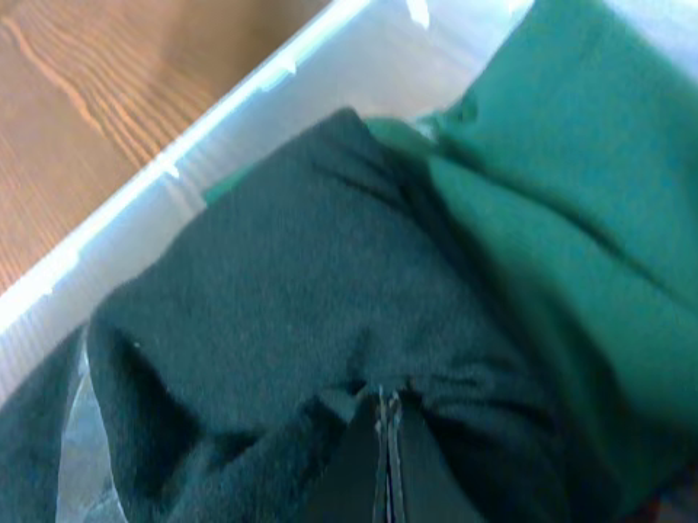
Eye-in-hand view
please estimate depth for point (275, 272)
Tell me briefly. -> I'd estimate 12.6 centimeters.
Relative to the camera, is point (335, 96) farther off than point (162, 391)? -> yes
distance point (439, 26) and point (162, 391)
Tell me briefly. -> It comes to 31.4 centimeters.
Tell me the distance between the camera and point (0, 279). Tell me briefly. -> Looks like 36.4 centimeters.
Next: depth of point (156, 48) minus depth of point (439, 26). Tell me briefly. -> It's 10.1 centimeters deeper.
Give the depth of point (356, 446) relative to the camera. Tell me briefly. -> About 7.1 centimeters from the camera.
Point (156, 48) and point (356, 446): distance? Tell me briefly. -> Just about 45.9 centimeters.
